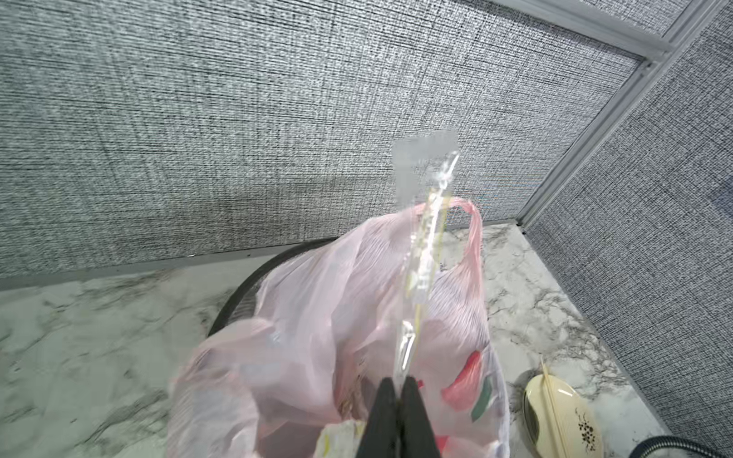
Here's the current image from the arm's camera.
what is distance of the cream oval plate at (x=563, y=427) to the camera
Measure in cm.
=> Roughly 50.9 cm.
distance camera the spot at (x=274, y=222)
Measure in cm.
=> The depth is 58.0 cm.
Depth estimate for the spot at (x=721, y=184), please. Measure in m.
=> It's roughly 0.490 m from the lens.
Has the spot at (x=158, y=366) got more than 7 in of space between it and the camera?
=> Yes.
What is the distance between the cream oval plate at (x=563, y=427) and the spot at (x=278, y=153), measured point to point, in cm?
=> Approximately 64.2 cm.
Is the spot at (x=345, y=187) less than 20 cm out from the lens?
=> No.
